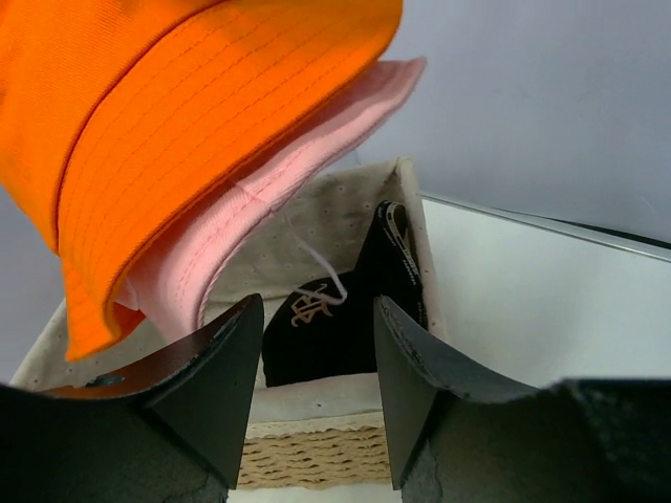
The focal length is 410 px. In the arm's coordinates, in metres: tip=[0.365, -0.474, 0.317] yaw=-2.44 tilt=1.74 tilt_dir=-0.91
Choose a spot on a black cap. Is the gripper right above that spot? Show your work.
Black cap: pixel (325, 341)
Spot straight below the gripper: (319, 303)
Offset right in the image ~ -0.048 m
Offset up in the image ~ 0.119 m, ignoring height (the point only appears below the landing spot because of the viewpoint)
Image right, in the arm's axes = (cos(yaw), sin(yaw)) = (cos(-2.44), sin(-2.44)) = (-0.764, -0.645)
Image up, in the arm's axes = (-sin(yaw), cos(yaw)) = (0.645, -0.764)
Move = offset right * image right + offset up * image up = -0.048 * (-0.764, -0.645) + 0.119 * (0.645, -0.764) = (0.113, -0.060) m
Target = tip + move = (0.365, -0.474) + (0.113, -0.060) = (0.478, -0.534) m
Length of the move = sqrt(0.113**2 + (-0.060)**2) = 0.128 m
Lined up (within 0.02 m)? 0.128 >= 0.02, so no
